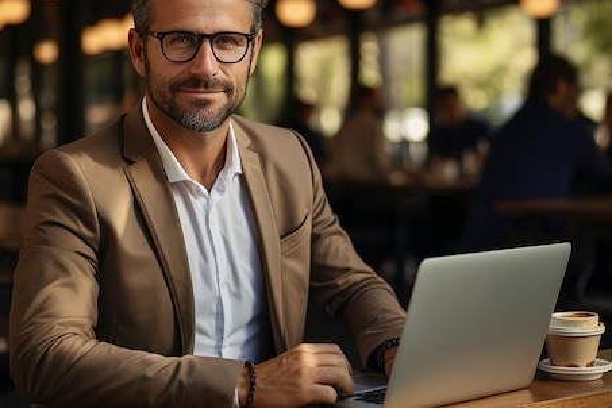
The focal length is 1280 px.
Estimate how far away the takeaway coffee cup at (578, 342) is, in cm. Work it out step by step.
Endpoints: (545, 338), (601, 338)
Real size ≈ 9.2 cm
Size in pixels = 601 − 545 = 56 px
Depth = focal length × real size / size in pixels = 1280 × 9.2 / 56 = 210.3 cm
